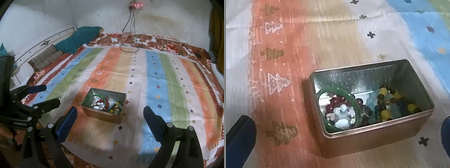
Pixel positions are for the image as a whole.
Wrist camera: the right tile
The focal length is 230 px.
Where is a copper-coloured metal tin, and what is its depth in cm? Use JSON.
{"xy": [397, 134], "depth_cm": 27.4}
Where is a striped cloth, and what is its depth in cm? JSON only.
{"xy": [307, 17], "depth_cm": 45.8}
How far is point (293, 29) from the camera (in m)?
0.43
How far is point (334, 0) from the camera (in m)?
0.51
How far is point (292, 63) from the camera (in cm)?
36.9
